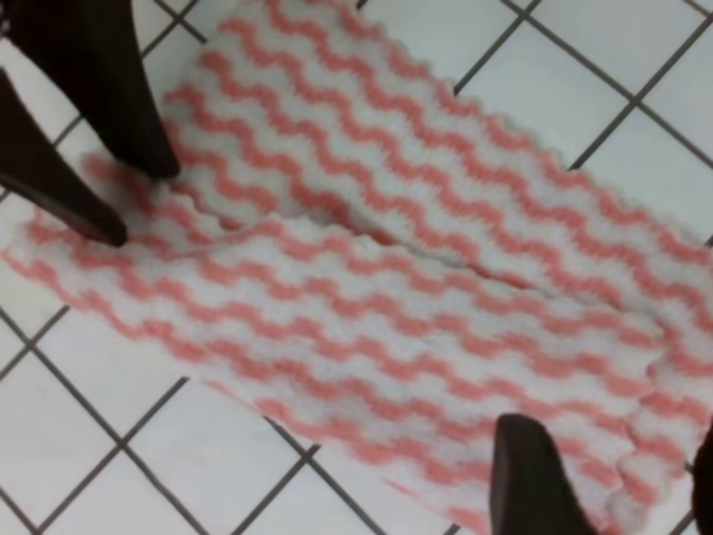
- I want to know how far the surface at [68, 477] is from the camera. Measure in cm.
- 22.0 cm
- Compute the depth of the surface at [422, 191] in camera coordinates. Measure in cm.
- 22.2 cm
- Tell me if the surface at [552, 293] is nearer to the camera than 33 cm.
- yes
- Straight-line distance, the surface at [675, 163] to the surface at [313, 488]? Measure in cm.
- 15.5 cm
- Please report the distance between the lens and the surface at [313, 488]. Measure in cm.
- 21.3 cm
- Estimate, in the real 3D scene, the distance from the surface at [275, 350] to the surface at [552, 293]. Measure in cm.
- 9.0 cm
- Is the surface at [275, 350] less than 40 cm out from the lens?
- yes
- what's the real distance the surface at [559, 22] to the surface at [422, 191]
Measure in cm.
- 7.4 cm
